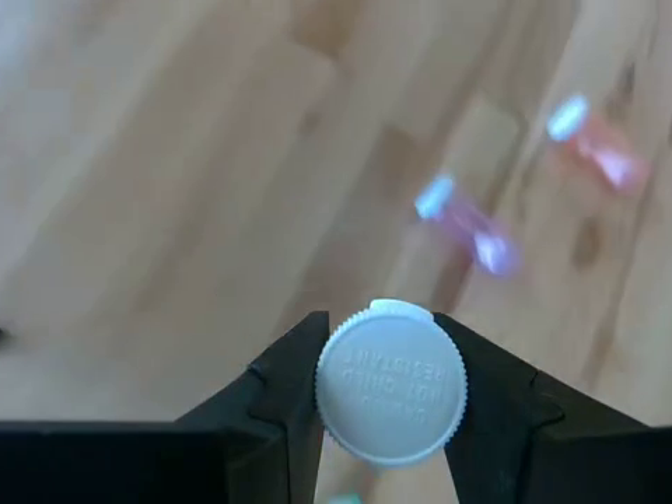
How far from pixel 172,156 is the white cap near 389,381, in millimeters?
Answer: 225
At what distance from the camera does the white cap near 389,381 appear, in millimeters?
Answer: 76
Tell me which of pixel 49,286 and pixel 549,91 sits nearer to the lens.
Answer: pixel 49,286
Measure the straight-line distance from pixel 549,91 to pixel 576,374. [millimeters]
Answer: 188
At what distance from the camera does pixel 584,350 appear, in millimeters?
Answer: 272
